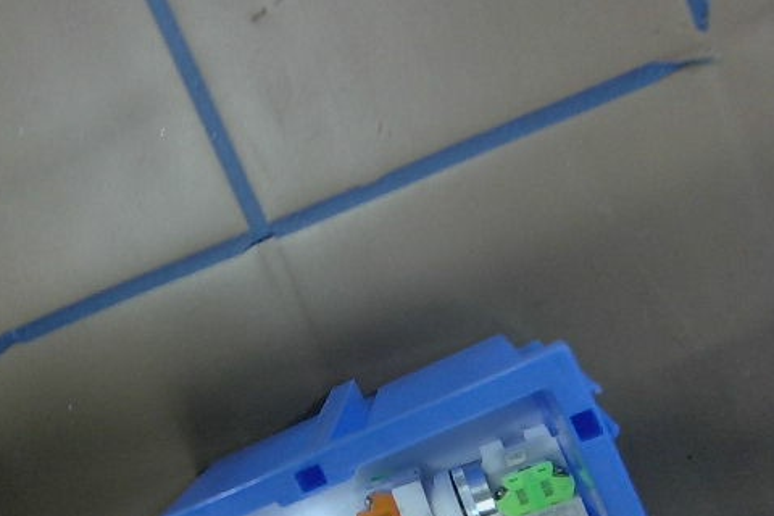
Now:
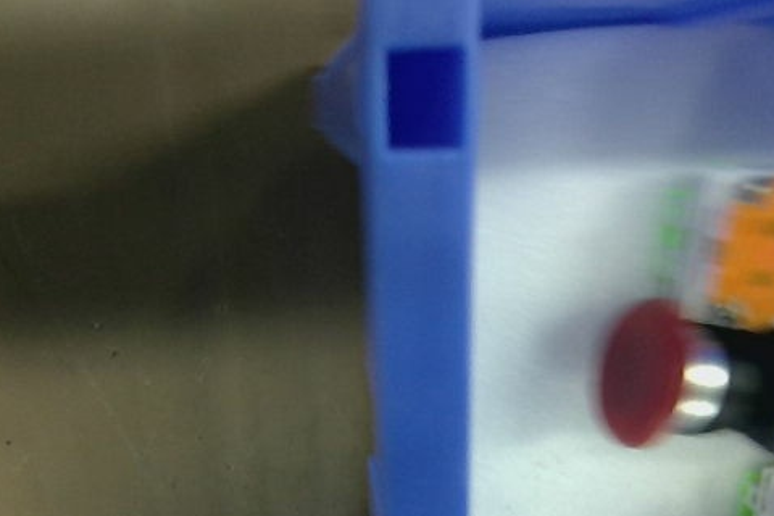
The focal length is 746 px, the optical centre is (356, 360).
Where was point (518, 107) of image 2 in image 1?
out of view
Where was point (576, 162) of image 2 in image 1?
out of view
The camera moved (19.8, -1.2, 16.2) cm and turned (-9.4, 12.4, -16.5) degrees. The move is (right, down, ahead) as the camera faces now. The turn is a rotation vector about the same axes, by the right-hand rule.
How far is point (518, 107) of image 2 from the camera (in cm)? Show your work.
In image 1: out of view, so can't triangulate
Depth by eye ≈ 18.1 cm
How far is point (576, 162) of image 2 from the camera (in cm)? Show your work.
In image 1: out of view, so can't triangulate
Depth by eye ≈ 18.6 cm
